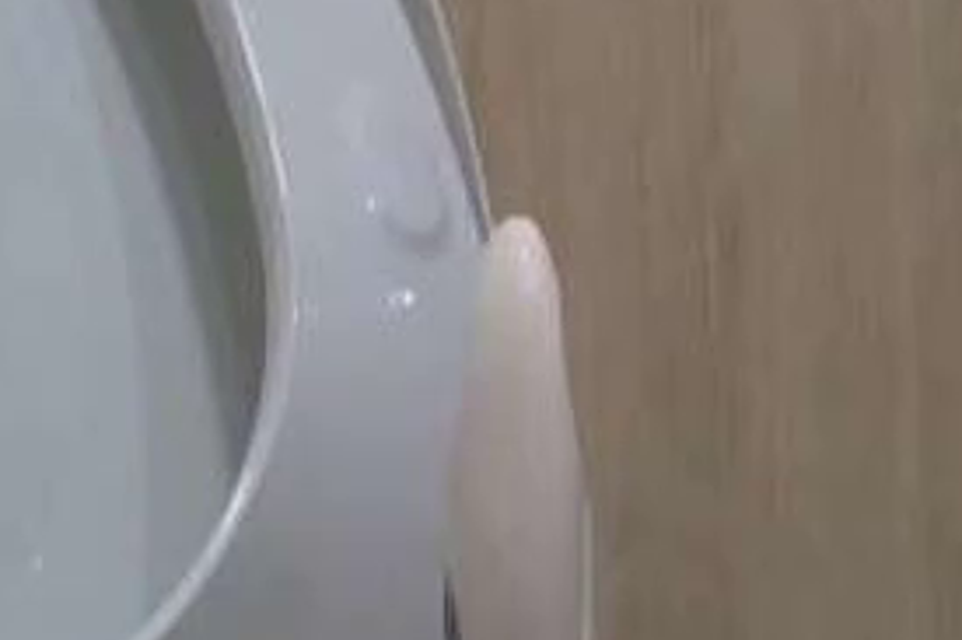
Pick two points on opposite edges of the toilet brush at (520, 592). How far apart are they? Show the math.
True size ~ 2.0 cm
Edges: (453, 592), (585, 592)
Apparent size = 585 - 453 = 132 px
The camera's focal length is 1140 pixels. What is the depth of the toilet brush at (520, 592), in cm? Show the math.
Depth = focal length * true size / apparent size = 1140 * 2.0 / 132 = 17.3 cm
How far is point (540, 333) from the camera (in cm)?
17.3
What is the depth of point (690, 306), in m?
0.702
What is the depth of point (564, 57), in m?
0.795
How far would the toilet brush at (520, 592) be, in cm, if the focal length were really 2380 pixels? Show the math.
Depth = focal length * true size / apparent size = 2380 * 2.0 / 132 = 36.1 cm
